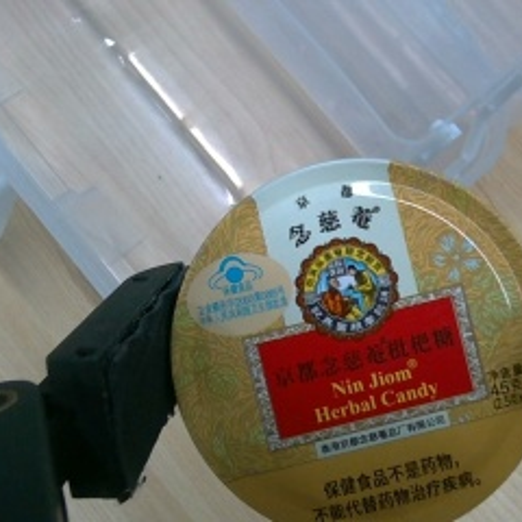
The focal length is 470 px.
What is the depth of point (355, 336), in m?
0.08
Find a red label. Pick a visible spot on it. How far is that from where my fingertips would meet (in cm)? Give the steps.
Where the fingertips would meet: at (351, 288), depth ≈ 11.2 cm
Red label: at (342, 381), depth ≈ 8.0 cm
Forward = object depth - fingertip depth = 8.0 - 11.2 = -3.2 cm
Right of the fingertips ≈ -0.4 cm
Down from the fingertips ≈ 1.4 cm
Total distance = sqrt(forward^2 + right^2 + down^2) = sqrt((-3.2)^2 + (-0.4)^2 + 1.4^2) = 3.5 cm
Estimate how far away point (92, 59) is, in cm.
29.6
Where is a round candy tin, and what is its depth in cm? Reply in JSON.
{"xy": [362, 342], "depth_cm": 8.0}
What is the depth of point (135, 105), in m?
0.29
